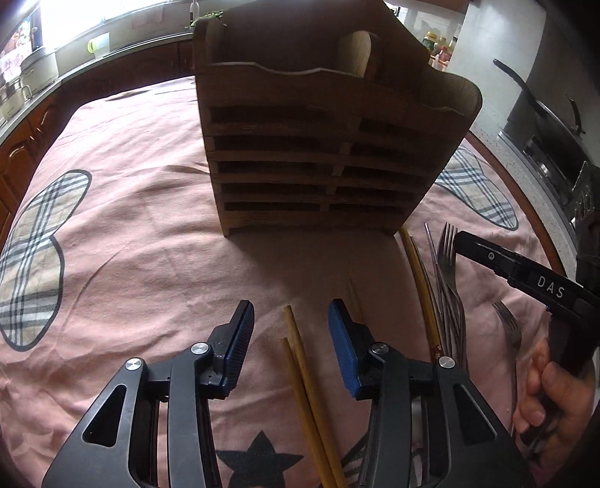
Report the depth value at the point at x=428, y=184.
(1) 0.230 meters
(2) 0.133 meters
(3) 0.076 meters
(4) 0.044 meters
(2) 0.133 meters
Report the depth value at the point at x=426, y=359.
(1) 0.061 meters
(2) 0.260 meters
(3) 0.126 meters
(3) 0.126 meters
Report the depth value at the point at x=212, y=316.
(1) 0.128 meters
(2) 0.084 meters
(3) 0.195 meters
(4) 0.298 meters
(1) 0.128 meters
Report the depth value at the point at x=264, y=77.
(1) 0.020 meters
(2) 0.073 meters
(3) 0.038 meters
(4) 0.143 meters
(2) 0.073 meters
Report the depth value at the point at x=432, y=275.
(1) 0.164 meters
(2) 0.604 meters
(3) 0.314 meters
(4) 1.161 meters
(1) 0.164 meters
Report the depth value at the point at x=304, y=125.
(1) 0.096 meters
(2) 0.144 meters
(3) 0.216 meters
(1) 0.096 meters
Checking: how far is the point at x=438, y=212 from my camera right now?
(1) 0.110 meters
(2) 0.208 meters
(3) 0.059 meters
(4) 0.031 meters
(2) 0.208 meters
